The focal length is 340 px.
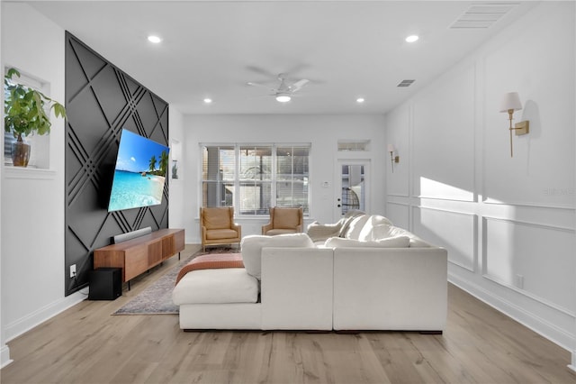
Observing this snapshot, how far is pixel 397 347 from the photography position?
103 inches

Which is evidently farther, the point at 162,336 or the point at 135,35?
the point at 135,35

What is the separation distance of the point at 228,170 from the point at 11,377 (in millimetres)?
5689

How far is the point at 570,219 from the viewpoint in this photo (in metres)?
2.67

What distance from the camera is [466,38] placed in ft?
12.0

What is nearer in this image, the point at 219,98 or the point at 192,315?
the point at 192,315

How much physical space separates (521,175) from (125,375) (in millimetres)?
3619

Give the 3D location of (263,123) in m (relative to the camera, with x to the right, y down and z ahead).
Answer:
(-0.53, -1.47, 7.43)

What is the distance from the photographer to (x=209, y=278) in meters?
2.91

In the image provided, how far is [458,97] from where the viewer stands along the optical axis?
4.35 metres

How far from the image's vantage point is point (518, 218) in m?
3.22

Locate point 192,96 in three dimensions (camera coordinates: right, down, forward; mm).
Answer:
(-1674, -1658, 6008)

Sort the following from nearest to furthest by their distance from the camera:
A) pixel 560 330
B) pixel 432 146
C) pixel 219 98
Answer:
pixel 560 330
pixel 432 146
pixel 219 98

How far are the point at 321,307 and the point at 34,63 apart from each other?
3.30 meters

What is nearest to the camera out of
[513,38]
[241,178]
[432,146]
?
[513,38]

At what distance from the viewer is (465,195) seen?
13.6 ft

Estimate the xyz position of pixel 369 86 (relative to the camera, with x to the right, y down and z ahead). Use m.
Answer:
(1.27, -1.65, 5.36)

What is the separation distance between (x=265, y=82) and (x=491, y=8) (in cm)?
295

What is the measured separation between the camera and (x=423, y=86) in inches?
213

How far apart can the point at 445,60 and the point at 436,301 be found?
3.00 meters

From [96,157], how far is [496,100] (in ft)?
14.7

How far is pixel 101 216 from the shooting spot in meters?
4.13

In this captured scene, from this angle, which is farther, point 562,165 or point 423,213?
point 423,213
